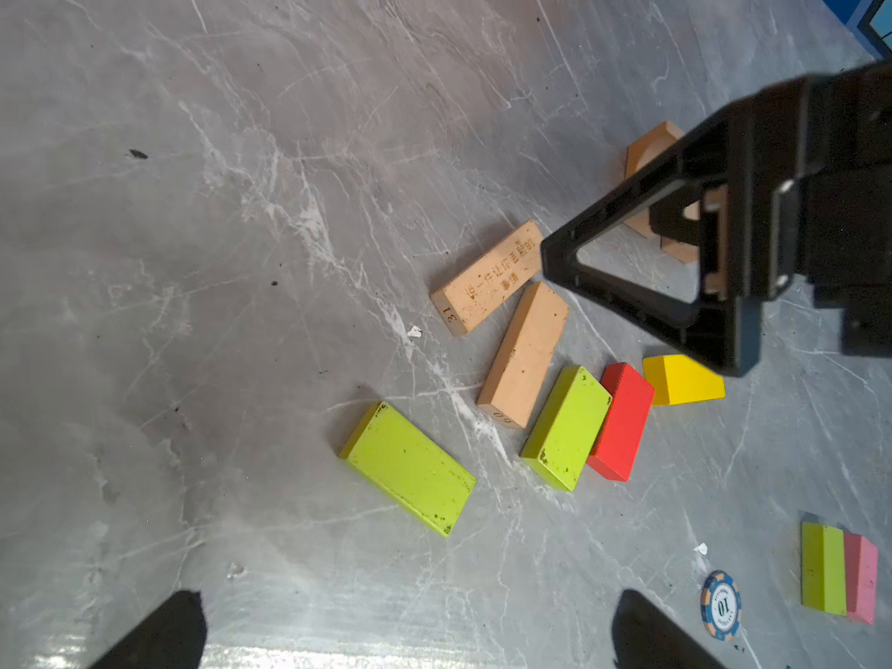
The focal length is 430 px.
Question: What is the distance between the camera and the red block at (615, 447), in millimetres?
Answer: I'd say 248 mm.

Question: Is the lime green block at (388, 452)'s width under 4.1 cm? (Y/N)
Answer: Y

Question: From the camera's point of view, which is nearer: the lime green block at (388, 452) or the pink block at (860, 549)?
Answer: the lime green block

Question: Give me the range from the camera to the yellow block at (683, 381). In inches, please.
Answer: Roughly 11.0 in.

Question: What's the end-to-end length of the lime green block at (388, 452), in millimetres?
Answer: It measures roughly 63 mm.

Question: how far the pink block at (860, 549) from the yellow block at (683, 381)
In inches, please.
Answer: Estimated: 9.6 in.

